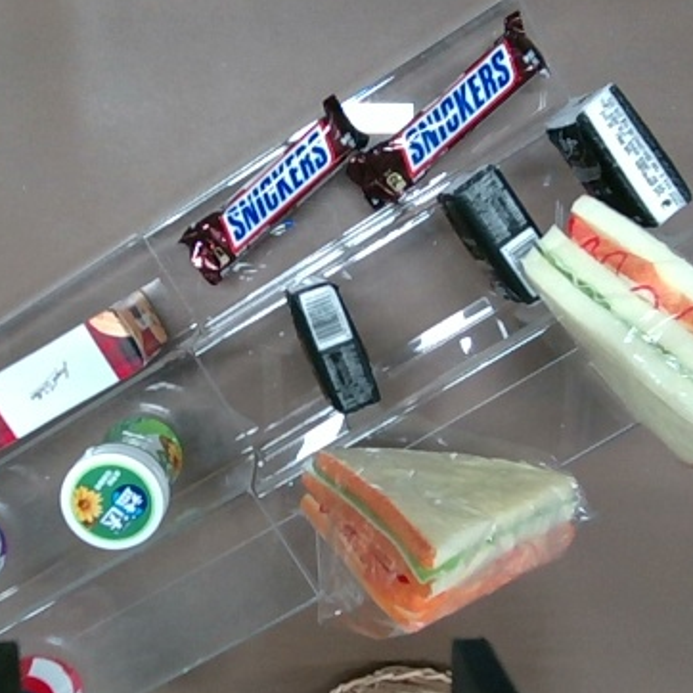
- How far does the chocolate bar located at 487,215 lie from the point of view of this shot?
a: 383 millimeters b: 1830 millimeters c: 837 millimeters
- a: 383 millimeters
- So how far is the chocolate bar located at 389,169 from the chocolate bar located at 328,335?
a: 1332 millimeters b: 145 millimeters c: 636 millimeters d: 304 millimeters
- b: 145 millimeters
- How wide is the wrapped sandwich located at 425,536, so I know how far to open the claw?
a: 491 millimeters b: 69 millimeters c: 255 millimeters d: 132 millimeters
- d: 132 millimeters
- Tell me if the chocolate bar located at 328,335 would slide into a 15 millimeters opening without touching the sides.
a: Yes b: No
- b: No
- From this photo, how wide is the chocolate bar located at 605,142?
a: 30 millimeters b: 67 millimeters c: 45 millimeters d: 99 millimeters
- c: 45 millimeters
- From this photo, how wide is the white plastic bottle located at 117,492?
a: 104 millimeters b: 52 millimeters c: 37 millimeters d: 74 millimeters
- b: 52 millimeters
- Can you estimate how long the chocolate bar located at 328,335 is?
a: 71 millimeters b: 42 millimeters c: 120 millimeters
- a: 71 millimeters
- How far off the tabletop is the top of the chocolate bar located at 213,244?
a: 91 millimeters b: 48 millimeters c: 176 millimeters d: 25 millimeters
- b: 48 millimeters
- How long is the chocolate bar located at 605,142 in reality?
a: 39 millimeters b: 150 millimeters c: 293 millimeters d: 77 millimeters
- d: 77 millimeters
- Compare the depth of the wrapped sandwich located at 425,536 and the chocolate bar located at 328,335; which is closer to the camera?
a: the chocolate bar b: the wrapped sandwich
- b: the wrapped sandwich
